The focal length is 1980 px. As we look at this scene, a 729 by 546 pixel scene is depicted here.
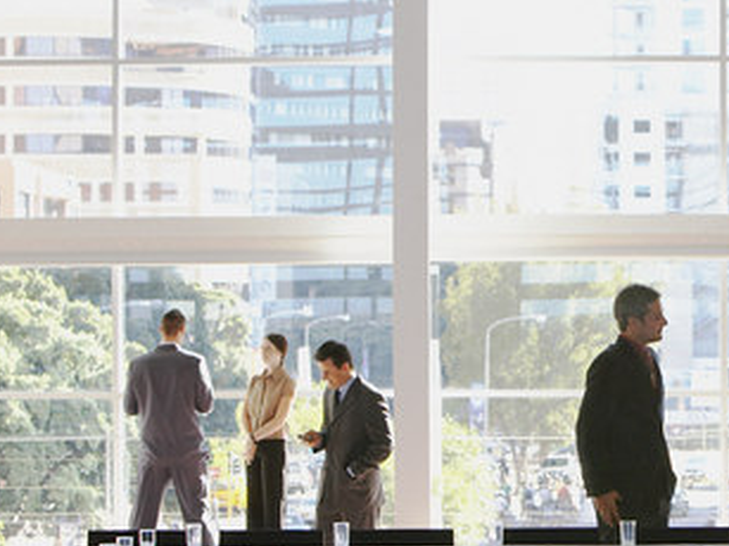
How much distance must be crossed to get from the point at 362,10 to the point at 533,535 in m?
6.51

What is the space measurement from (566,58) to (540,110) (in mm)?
460

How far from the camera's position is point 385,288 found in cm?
1522

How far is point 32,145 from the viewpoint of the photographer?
15725 millimetres

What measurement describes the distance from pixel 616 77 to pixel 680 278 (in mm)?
1657

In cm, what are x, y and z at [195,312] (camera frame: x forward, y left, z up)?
(1555, 130, -30)

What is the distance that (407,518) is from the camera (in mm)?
14482

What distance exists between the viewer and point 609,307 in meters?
15.2

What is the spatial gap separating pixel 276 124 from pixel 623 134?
2688mm

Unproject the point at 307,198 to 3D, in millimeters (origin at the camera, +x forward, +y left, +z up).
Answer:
(15296, 433, 574)

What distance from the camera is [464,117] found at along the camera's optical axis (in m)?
15.4

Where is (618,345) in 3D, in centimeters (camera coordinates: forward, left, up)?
(887, -114, -33)

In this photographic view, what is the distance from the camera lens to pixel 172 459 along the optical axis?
12.8 meters

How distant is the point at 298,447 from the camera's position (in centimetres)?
1538

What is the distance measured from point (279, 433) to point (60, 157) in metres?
3.92

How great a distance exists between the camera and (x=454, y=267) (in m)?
15.2

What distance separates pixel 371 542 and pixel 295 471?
18.5 ft

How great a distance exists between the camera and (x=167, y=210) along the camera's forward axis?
51.0 feet
